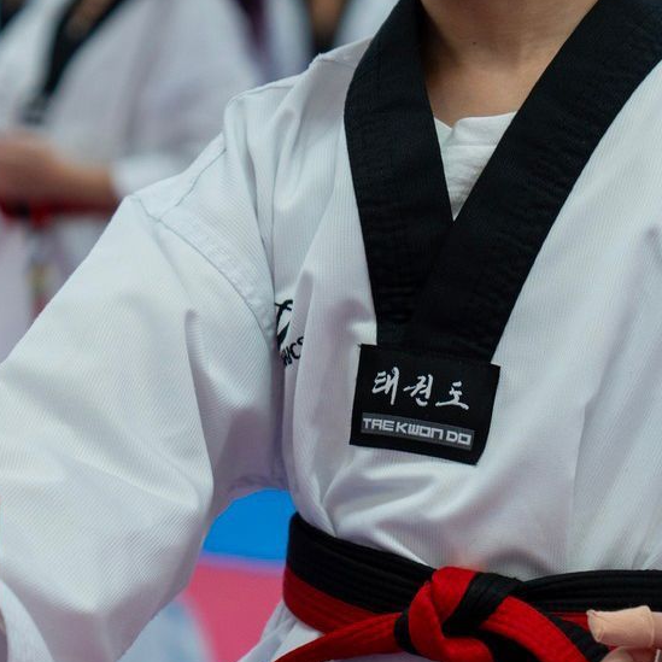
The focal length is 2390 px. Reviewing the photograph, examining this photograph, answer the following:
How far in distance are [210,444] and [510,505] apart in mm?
256

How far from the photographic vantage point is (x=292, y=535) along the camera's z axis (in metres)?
1.91

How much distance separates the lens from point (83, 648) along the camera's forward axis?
5.60 ft

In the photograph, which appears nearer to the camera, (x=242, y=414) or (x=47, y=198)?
(x=242, y=414)

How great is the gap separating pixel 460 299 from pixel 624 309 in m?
0.12

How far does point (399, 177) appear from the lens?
5.94 feet

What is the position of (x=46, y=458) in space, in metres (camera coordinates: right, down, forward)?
(-0.21, 0.09, 1.73)

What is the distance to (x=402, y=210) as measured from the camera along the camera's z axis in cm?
180

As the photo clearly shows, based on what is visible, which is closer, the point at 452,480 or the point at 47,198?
the point at 452,480

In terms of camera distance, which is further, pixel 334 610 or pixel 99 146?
pixel 99 146

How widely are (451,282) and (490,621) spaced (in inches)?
9.7

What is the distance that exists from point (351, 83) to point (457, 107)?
0.09 m

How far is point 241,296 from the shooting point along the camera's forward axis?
1.85 metres

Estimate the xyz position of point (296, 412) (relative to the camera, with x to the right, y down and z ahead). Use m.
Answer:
(-0.03, 0.06, 1.83)

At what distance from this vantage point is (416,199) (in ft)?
5.90

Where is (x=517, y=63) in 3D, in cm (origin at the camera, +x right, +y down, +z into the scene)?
(15, -21, 188)

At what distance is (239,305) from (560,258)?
26 cm

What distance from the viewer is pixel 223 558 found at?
5.97 meters

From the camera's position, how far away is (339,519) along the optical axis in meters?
1.82

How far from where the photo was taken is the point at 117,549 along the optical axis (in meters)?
1.73

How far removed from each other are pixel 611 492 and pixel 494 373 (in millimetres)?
124
